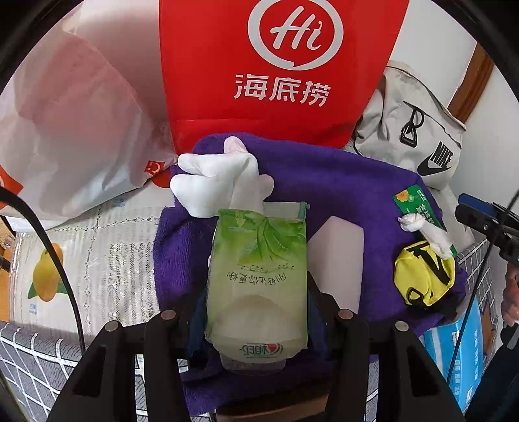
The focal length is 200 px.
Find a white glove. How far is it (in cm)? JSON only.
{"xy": [214, 182], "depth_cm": 11.2}
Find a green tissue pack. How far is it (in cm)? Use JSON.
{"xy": [259, 279], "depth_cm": 9.3}
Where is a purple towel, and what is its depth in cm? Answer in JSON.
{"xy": [341, 192], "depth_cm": 21.8}
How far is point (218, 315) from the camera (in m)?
0.085
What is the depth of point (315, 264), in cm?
12.0
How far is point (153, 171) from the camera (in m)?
0.189
